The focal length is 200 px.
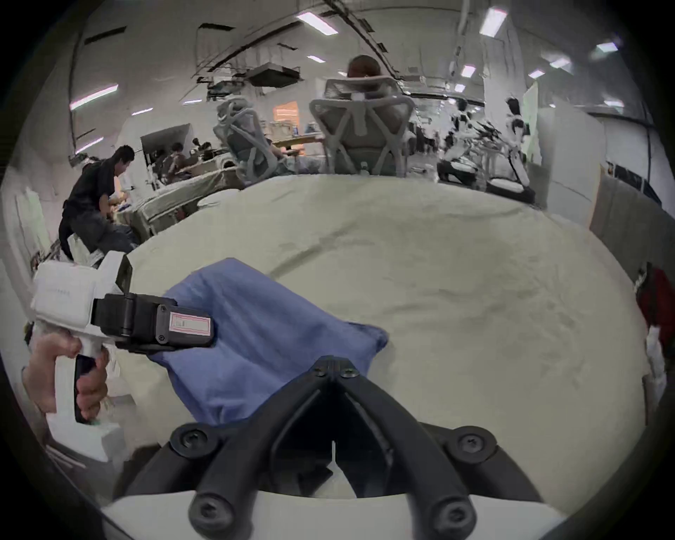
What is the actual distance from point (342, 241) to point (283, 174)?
136.3 centimetres

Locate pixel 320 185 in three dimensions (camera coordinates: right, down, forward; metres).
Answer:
(-0.074, -0.377, 0.836)

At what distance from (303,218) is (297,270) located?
23.7 cm

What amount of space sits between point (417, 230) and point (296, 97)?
7670 mm

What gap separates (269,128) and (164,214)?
1305mm

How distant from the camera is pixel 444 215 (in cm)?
50.1

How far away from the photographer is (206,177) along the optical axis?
4.691ft

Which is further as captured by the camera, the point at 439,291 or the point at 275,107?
the point at 275,107

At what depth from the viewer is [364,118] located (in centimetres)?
73.0

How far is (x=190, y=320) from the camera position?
176 millimetres

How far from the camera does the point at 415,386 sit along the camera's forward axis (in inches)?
6.56

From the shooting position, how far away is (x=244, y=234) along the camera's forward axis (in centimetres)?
47.6

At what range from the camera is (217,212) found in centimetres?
68.7

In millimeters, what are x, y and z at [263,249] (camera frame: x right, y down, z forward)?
(-157, -45, 405)

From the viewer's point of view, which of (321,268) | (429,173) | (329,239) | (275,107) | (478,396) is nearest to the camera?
(478,396)

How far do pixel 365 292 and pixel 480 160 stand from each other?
3.991 meters

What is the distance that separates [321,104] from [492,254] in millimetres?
948

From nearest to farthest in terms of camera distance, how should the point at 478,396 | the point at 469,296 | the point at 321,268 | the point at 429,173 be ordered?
the point at 478,396 < the point at 469,296 < the point at 321,268 < the point at 429,173

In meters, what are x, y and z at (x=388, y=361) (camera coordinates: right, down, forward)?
(0.054, 0.097, 0.193)

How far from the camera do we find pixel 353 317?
0.808 feet

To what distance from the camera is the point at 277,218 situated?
1.775 feet

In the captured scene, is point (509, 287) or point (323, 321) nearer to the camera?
point (323, 321)

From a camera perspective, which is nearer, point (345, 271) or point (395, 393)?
point (395, 393)
